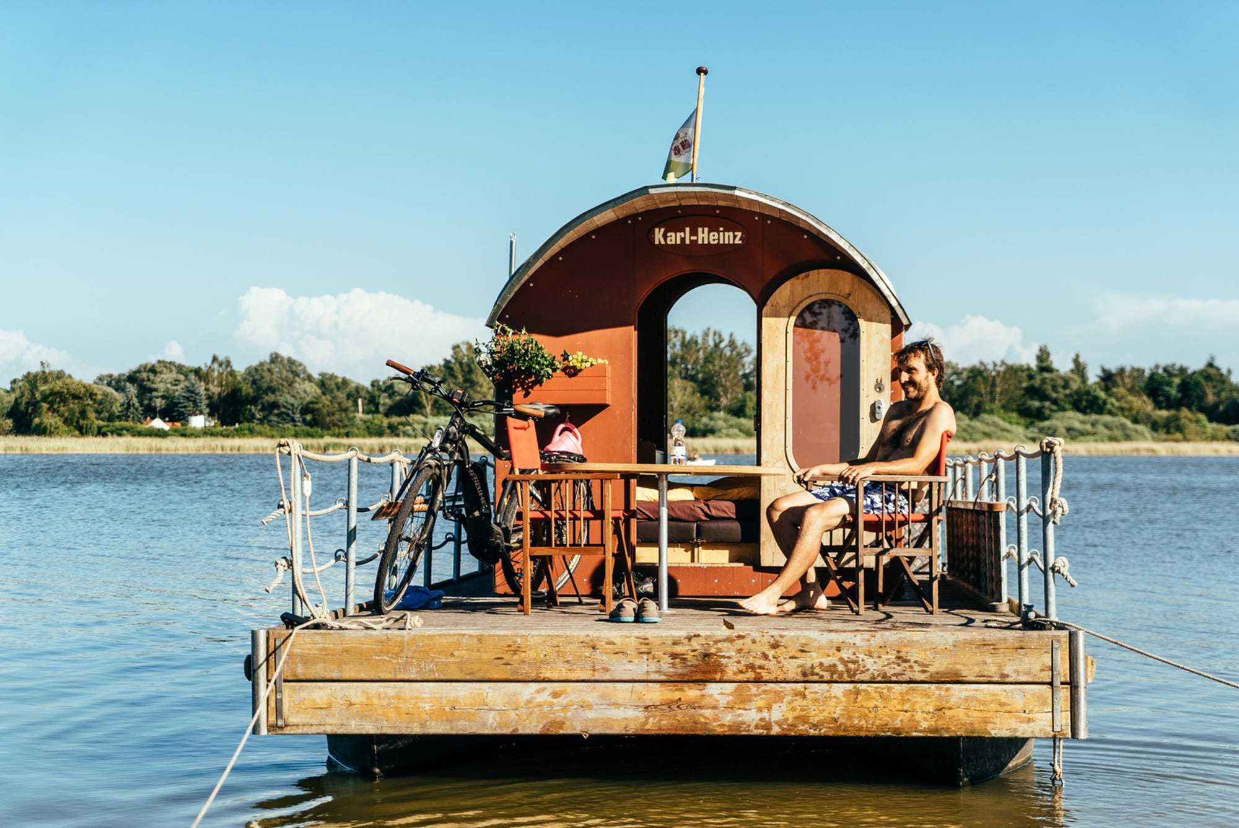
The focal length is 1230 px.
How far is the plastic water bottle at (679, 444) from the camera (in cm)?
935.9
